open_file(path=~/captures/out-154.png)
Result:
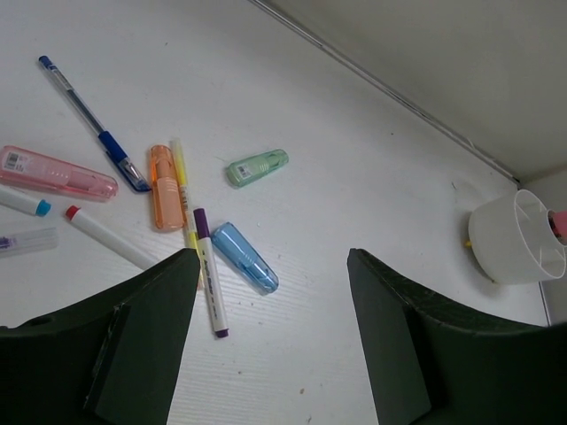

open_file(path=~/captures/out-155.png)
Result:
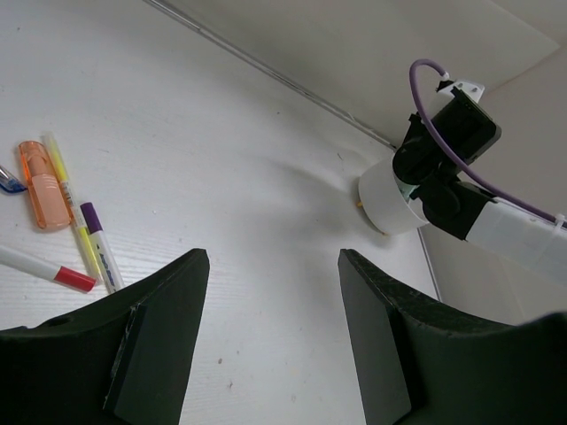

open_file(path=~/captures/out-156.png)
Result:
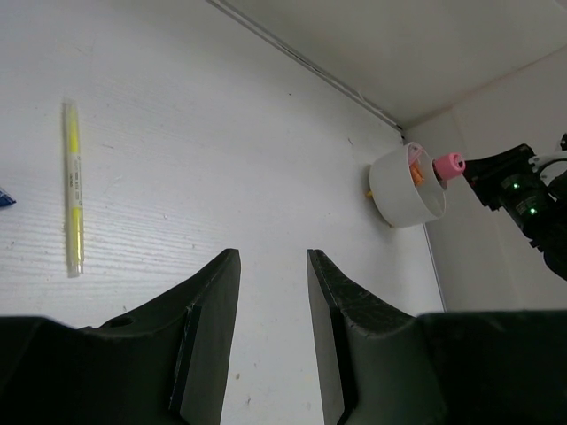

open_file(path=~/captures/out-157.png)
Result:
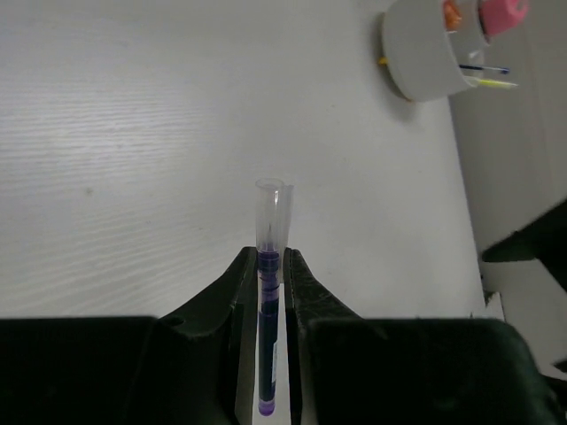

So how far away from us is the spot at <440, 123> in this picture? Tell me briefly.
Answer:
Looks like 61.6 cm.
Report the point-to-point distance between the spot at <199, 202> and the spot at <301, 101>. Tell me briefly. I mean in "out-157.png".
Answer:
Approximately 16.4 cm.
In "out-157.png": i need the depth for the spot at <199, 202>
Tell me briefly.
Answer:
Around 26.2 cm.
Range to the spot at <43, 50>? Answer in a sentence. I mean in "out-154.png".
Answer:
It's 31.0 cm away.
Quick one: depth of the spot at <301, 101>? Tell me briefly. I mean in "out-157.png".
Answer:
35.6 cm or so.
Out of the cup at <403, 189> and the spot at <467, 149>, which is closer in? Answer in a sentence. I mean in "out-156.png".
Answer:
That's the cup at <403, 189>.
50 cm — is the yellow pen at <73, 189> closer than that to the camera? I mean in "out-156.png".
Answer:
Yes
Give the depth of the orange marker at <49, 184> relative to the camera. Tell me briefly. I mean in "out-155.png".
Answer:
Somewhere near 30.2 cm.
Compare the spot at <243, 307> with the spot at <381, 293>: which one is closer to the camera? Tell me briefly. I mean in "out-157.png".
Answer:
Should be the spot at <243, 307>.
